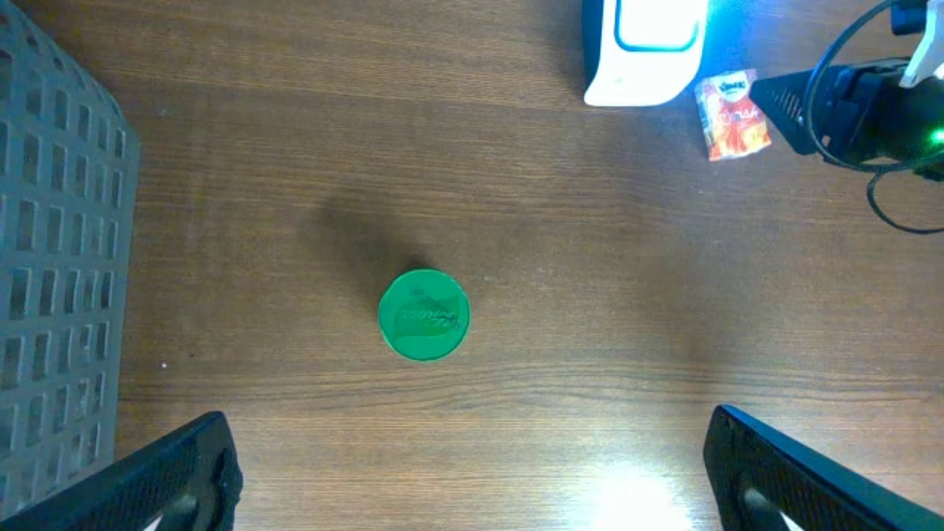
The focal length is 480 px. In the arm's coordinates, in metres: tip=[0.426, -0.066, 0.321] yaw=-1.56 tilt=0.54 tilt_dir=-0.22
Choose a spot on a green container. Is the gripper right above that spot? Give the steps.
Green container: pixel (424, 316)
Where the gripper would land: (423, 336)
Offset right in the picture ≈ 0.000 m
Offset up in the picture ≈ 0.014 m
Picture right, in the arm's axes = (cos(yaw), sin(yaw)) = (cos(-1.56), sin(-1.56)) = (0.011, -1.000)
Picture up, in the arm's axes = (-sin(yaw), cos(yaw)) = (1.000, 0.011)
Move = offset right × picture right + offset up × picture up = 0.000 × (0.011, -1.000) + 0.014 × (1.000, 0.011) = (0.014, 0.000) m
New position = tip + move = (0.426, -0.066) + (0.014, 0.000) = (0.440, -0.066) m
Length of the move = √(0.014² + 0.000²) = 0.014 m
Lined up (within 0.02 m)? 0.014 < 0.02, so yes
